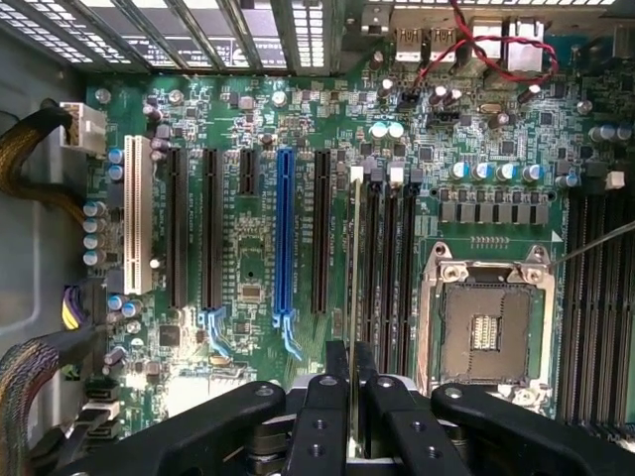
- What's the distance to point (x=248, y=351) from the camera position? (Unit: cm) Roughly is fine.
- Point (x=248, y=351) sits about 22 cm away.
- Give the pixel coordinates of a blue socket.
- (x=284, y=238)
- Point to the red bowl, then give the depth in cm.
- I can't find the red bowl in this picture.
